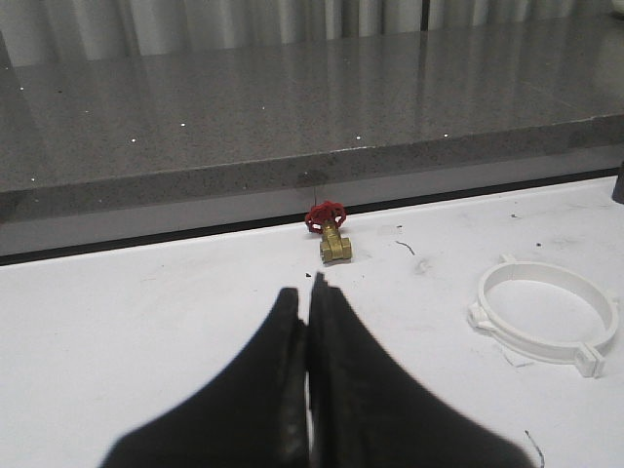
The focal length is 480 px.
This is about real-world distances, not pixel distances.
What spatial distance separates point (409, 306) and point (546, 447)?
0.169 metres

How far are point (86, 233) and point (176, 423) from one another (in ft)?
1.919

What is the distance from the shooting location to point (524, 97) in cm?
71.8

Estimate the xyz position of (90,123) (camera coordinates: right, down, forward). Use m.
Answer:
(-0.331, -0.133, 0.717)

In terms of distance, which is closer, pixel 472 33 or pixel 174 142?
pixel 174 142

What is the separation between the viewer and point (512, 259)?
0.510 metres

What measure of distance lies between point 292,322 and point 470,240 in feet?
1.667

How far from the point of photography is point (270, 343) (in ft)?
0.308

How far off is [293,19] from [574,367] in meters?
0.946

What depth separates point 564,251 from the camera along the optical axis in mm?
551

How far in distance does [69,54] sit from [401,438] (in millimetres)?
1205

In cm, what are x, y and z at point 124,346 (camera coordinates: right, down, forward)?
(-17.9, 12.8, 45.8)

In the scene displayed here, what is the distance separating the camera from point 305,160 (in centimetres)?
58.9

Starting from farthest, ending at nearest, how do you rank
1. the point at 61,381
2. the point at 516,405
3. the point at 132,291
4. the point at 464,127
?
the point at 464,127, the point at 132,291, the point at 61,381, the point at 516,405

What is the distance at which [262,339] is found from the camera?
0.316ft

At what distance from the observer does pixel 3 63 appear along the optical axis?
3.457 ft

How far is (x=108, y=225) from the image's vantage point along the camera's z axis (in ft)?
1.932

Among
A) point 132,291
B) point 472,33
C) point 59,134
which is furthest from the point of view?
point 472,33

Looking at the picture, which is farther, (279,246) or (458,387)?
(279,246)

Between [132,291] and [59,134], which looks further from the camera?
[59,134]

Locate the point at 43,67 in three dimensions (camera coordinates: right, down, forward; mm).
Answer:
(-572, -307, 1023)

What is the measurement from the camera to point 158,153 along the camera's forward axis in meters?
0.612

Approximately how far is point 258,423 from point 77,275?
1.833 ft
